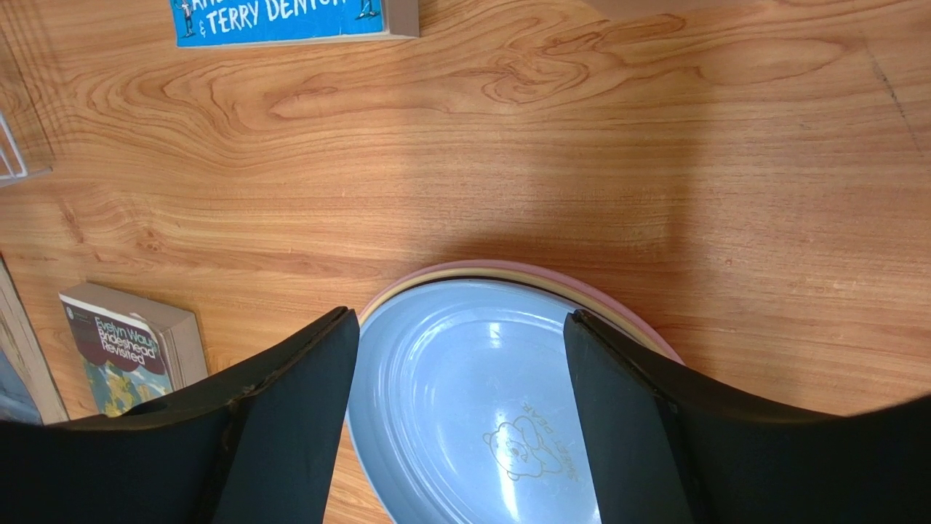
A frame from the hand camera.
Question: Approach-axis distance from fingertips to the pink plate at <497, 264>, please.
(a) 0.047 metres (b) 0.098 metres (c) 0.023 metres
Answer: (a) 0.047 metres

Question: Approach-axis distance from fingertips to the light blue plate at <470, 382>, please. In m, please.
Answer: 0.024 metres

Question: how much left or right till im lined up with the pink plate at <497, 264>
In m, please.
Answer: Right 0.017 metres

Question: What's the left-right separation from the fingertips to the light blue plate at <470, 382> (m)?
Answer: Right 0.006 metres

